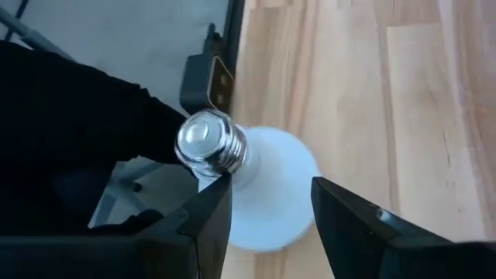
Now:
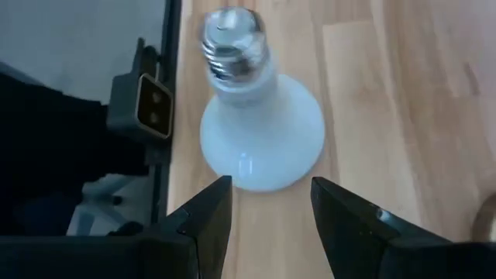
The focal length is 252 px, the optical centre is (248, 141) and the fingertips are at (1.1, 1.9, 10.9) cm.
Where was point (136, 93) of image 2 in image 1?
[209, 72]
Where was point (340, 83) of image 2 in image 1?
[403, 83]
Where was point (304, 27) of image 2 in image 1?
[368, 28]
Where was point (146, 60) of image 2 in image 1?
[216, 44]
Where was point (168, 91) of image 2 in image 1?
[231, 76]
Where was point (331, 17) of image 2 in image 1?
[396, 19]
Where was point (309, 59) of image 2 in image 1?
[372, 58]
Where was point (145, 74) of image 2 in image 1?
[217, 56]
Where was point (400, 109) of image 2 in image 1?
[465, 112]
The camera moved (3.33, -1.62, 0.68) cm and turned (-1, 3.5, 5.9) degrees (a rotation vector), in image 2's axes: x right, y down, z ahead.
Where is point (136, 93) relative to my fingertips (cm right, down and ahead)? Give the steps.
In image 1: (209, 72)
Lens distortion: small
Without the rotation = (209, 72) rotated by (1, -3.5, -5.9) degrees = (186, 72)
Disparity in x = 186 - 136 = 50 px
Pixels from centre = 186 - 248 = -62 px
Depth = (focal length * move right - pixels from centre * move ahead) / disparity = (252 * 3.33 - (-62) * 0.68) / 50 = (839.16 - (-42.16)) / 50 = 881.32 / 50 = 17.6 cm
Right of the camera = (x - centre x) * depth / focal length = (136 - 248) * 17.6 / 252 = -7.8 cm
Down from the camera = (y - centre y) * depth / focal length = (93 - 141) * 17.6 / 252 = -3.4 cm
Offset = (right, down, depth) - fingertips = (-7.8, -3.4, 17.6) - (1.1, 1.9, 10.9) = (-8.9, -5.3, 6.7) cm
Is that point where the fingertips would close? no
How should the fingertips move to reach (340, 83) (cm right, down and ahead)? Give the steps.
In image 1: (403, 83)
Lens distortion: small
Without the rotation = (403, 83) rotated by (1, -3.5, -5.9) degrees = (377, 66)
Disparity in x = 377 - 340 = 37 px
Pixels from centre = 377 - 248 = 129 px
Depth = (focal length * move right - pixels from centre * move ahead) / disparity = (252 * 3.33 - 129 * 0.68) / 37 = (839.16 - 87.72) / 37 = 751.44 / 37 = 20.3 cm
Right of the camera = (x - centre x) * depth / focal length = (340 - 248) * 20.3 / 252 = 7.4 cm
Down from the camera = (y - centre y) * depth / focal length = (83 - 141) * 20.3 / 252 = -4.7 cm
Offset = (right, down, depth) - fingertips = (7.4, -4.7, 20.3) - (1.1, 1.9, 10.9) = (6.3, -6.6, 9.4) cm
Is that point where the fingertips would close? no
